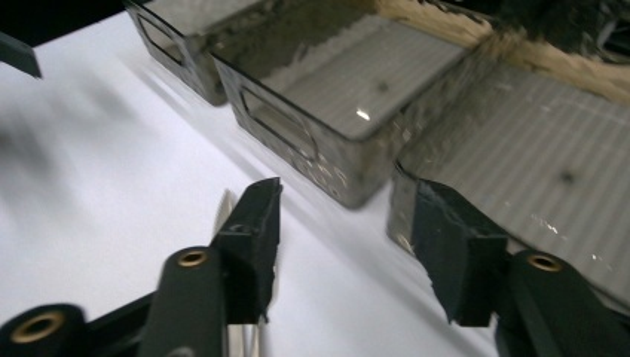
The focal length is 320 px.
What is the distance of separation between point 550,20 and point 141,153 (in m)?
0.392

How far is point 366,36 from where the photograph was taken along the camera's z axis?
37.9 cm

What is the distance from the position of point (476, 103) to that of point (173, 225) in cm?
25.1

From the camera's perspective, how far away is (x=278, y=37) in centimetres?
29.8

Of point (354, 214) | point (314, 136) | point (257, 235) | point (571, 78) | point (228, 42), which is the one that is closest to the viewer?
point (257, 235)

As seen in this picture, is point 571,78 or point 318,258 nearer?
point 318,258

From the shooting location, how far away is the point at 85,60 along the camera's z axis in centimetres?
40.4

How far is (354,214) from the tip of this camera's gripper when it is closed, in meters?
0.126

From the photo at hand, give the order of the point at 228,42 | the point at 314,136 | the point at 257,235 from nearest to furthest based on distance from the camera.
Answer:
1. the point at 257,235
2. the point at 314,136
3. the point at 228,42

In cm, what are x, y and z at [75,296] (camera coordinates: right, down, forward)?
(-16.3, 8.0, 21.9)

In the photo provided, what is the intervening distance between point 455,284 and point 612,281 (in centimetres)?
19.5

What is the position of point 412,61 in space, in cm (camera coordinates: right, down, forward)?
(10.5, -12.6, 34.3)

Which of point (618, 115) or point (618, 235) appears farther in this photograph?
point (618, 115)

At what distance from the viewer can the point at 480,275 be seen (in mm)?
70

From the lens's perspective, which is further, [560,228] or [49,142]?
[49,142]

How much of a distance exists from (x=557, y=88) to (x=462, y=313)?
1.053ft

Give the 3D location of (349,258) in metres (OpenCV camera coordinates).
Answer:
(0.024, 0.052, 0.216)

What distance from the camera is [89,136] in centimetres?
31.7

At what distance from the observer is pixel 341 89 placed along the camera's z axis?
0.324m

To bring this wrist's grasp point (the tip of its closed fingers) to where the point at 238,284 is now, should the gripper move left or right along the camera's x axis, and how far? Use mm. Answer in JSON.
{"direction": "left", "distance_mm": 25}

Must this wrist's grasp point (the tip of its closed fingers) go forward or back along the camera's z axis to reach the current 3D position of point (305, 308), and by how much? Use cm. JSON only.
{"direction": "forward", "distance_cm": 8.8}

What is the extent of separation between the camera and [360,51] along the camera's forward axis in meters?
0.362

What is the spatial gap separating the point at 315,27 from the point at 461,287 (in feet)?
1.002

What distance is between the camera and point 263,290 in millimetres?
74

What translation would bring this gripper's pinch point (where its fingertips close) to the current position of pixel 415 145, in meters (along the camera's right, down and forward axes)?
(0.047, -0.027, 0.065)

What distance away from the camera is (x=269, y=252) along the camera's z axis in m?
0.082

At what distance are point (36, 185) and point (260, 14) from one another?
253mm
